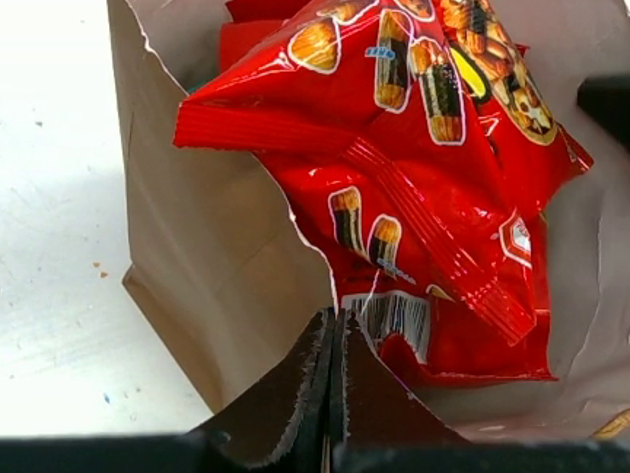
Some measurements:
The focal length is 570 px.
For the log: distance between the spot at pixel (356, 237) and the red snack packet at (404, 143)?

1 inch

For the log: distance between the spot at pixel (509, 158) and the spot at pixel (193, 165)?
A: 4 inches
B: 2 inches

A: 4 inches

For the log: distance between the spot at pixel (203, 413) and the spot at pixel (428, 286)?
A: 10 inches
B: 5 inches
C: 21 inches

A: 10 inches

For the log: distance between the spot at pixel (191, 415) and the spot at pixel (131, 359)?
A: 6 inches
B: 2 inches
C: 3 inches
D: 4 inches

B: 2 inches

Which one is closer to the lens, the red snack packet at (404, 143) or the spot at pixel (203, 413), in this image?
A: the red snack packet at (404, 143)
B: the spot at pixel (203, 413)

A: the red snack packet at (404, 143)

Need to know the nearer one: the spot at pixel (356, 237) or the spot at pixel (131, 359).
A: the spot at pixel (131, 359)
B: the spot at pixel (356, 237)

B: the spot at pixel (356, 237)

